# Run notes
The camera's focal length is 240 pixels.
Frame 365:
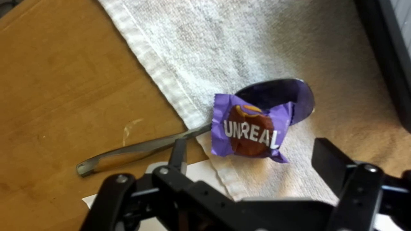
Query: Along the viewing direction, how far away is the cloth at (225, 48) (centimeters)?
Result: about 17.2 cm
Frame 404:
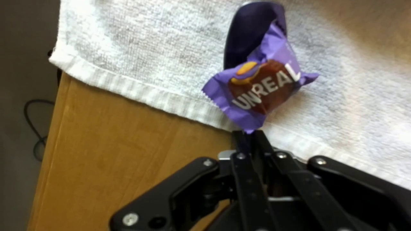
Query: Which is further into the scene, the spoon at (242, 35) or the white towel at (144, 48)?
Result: the white towel
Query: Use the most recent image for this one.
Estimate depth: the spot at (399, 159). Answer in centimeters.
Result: about 17.4 cm
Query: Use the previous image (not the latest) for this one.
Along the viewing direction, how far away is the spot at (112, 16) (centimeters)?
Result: about 17.5 cm
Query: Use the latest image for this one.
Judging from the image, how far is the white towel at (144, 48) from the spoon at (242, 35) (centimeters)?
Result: about 6.7 cm
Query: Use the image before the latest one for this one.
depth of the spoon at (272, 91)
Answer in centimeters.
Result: about 15.8 cm
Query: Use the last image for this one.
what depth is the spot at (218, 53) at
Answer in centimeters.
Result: about 15.8 cm
